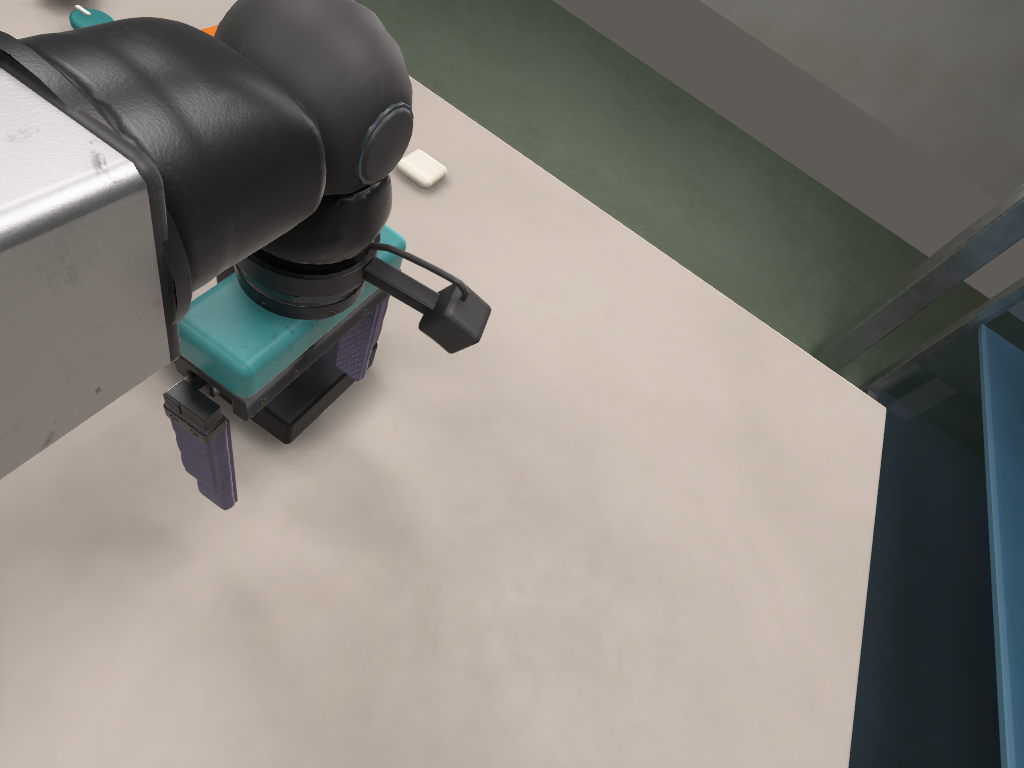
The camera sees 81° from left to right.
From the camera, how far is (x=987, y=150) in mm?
3984

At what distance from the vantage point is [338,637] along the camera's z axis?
444mm

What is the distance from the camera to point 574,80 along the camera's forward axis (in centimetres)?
290.0

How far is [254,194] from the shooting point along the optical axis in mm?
173

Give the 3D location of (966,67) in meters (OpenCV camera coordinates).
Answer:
(2.890, -2.012, 3.775)

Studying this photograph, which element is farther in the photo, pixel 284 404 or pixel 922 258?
pixel 922 258

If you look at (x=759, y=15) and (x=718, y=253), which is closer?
(x=718, y=253)

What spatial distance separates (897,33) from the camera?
3.83 meters

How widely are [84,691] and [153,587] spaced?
69mm

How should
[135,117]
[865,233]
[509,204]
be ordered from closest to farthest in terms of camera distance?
[135,117]
[509,204]
[865,233]

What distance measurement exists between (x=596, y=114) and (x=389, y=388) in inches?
102.61

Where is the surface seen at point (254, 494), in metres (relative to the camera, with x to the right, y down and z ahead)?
(-0.207, 0.089, 0.478)

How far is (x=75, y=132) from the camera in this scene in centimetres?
12.8

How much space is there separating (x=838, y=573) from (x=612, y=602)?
0.949 feet

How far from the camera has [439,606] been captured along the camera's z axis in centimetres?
48.1

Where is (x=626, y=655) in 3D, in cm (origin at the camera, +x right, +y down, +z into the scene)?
(9.9, 23.5, 51.4)

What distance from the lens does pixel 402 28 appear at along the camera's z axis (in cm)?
260.0

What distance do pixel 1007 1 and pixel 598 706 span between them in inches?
191.59

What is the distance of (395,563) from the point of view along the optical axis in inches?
19.20

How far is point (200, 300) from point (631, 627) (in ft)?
1.44

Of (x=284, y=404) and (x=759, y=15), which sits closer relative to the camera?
(x=284, y=404)

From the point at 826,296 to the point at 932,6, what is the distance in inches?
99.29

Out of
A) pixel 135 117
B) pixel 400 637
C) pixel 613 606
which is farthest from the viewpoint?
pixel 613 606
